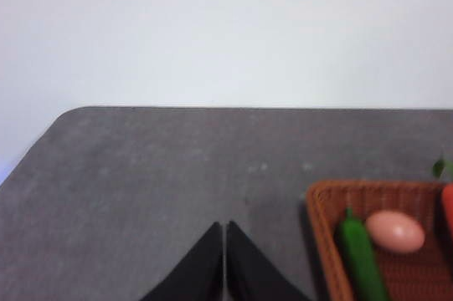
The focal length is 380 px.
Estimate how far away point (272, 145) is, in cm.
66.4
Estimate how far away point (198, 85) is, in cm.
77.3
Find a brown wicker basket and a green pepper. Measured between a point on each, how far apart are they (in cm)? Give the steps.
Brown wicker basket: at (323, 249), depth ≈ 36.1 cm
Green pepper: at (363, 266), depth ≈ 37.4 cm
Gap across the image ≈ 4.7 cm
Depth gap = 37.4 - 36.1 = 1.3 cm
Total distance = √(gap across the image² + depth gap²) = √(4.7² + 1.3²) = 4.9 cm
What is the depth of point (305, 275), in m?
0.417
